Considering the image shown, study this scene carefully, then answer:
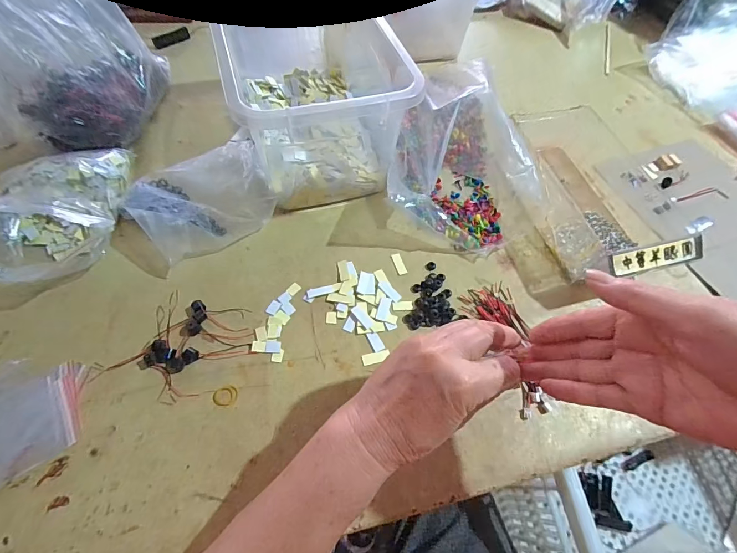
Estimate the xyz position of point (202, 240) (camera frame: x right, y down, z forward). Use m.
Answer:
(-0.182, -0.039, 0.396)

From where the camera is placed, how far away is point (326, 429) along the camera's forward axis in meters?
0.251

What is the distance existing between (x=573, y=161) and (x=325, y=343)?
1.481 feet

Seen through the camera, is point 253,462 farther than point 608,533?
No

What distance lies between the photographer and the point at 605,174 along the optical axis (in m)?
0.521

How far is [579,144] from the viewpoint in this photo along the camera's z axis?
0.514 m

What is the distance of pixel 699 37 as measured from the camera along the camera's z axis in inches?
26.15

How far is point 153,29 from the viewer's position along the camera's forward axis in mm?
615

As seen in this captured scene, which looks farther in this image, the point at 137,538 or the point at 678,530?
the point at 678,530

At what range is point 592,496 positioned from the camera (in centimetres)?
66.5

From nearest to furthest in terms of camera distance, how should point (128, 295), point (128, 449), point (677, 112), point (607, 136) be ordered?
point (128, 449) → point (128, 295) → point (607, 136) → point (677, 112)

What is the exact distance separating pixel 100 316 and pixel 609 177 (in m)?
0.660

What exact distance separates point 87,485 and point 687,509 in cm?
95.1

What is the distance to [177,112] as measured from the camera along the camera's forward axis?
21.14 inches

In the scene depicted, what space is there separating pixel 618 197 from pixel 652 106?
0.270 metres

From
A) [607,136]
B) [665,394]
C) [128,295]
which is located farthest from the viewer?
[607,136]

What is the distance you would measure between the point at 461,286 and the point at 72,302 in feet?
1.338

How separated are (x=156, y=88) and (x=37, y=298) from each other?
12.63 inches

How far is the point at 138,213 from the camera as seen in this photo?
0.379 m

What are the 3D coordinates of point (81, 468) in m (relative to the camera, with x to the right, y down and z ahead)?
(-0.235, 0.157, 0.296)

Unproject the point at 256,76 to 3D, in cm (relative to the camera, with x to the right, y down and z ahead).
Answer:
(-16.7, -30.0, 54.2)

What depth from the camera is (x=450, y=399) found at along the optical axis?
22.3 cm

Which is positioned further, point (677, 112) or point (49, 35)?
point (677, 112)
